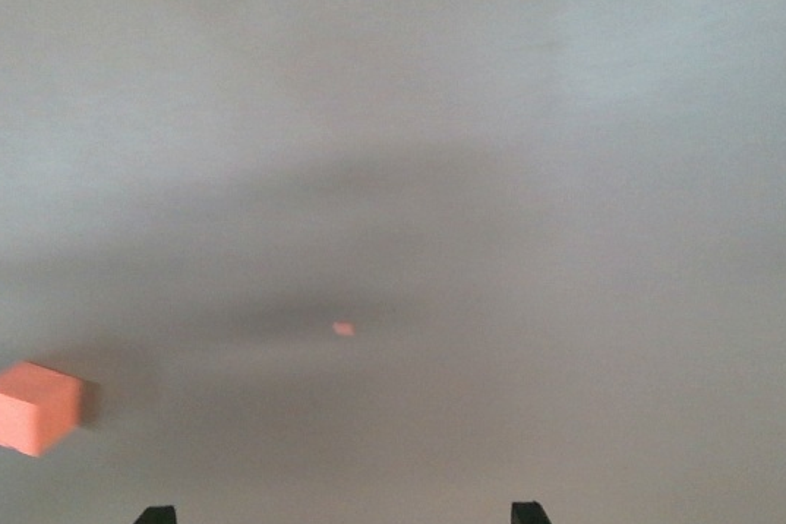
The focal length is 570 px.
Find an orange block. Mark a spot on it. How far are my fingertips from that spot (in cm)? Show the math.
Where the fingertips would meet: pixel (345, 511), depth ≈ 16.4 cm
Orange block: pixel (25, 406), depth ≈ 51.0 cm
Forward = object depth - fingertip depth = 51.0 - 16.4 = 34.6 cm
Right of the fingertips ≈ -31.4 cm
Down from the fingertips ≈ 3.2 cm
Distance = √(forward² + right² + down²) = √(34.6² + (-31.4)² + 3.2²) = 46.8 cm
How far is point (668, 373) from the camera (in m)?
0.475
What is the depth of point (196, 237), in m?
0.514
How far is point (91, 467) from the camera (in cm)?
62.8
